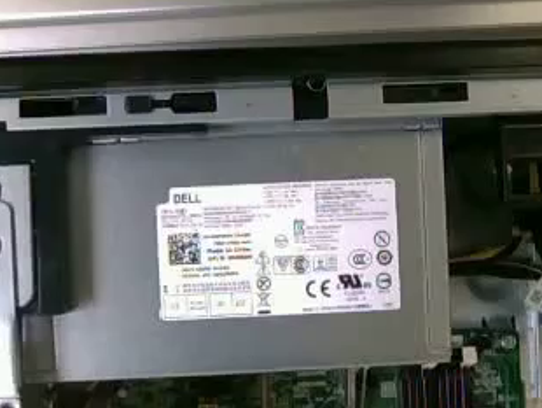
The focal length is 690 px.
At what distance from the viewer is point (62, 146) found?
0.214 metres

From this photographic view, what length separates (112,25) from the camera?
0.379 m

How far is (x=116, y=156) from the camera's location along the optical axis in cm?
22.0

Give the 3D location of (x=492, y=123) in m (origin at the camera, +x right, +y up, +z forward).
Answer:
(0.072, 0.026, 0.239)

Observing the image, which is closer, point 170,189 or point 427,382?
point 170,189

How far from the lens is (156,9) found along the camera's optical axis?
0.383 meters

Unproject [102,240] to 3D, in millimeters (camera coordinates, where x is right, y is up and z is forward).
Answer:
(-54, -12, 217)

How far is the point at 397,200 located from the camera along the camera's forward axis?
0.231m

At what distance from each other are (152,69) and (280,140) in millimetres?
47

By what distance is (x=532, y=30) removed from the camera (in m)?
0.406

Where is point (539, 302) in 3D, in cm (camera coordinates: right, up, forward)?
(13.5, -5.0, 36.2)

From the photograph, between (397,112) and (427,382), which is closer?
(397,112)

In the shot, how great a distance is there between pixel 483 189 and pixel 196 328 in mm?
226

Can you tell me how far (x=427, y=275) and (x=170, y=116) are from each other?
9.7cm

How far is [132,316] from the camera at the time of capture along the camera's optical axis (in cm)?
21.7

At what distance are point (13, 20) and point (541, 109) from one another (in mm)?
276

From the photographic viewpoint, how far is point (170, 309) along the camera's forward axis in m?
0.219

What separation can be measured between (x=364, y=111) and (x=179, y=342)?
93 millimetres

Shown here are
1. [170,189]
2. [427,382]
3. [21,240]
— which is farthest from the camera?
[427,382]

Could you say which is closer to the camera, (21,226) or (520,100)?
(21,226)

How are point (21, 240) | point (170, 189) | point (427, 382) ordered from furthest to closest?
point (427, 382)
point (170, 189)
point (21, 240)

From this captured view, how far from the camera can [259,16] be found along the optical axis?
1.276 ft

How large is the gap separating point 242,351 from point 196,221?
1.74 inches
